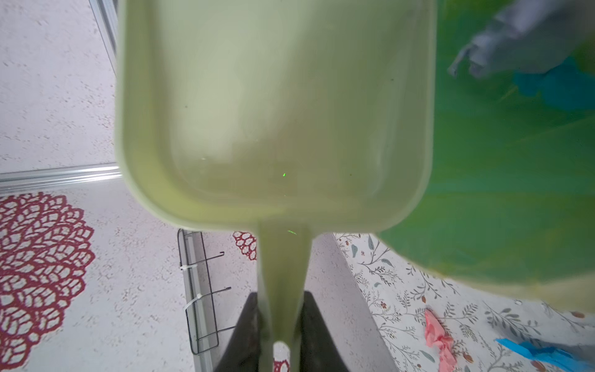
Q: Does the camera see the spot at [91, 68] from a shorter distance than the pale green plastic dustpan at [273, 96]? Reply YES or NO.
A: NO
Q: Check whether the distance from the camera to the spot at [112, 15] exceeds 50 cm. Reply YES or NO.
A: NO
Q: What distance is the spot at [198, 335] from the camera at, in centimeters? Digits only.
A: 41.6
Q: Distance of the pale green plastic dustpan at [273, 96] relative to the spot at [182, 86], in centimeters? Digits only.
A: 3.5
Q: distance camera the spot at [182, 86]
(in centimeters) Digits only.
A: 8.0
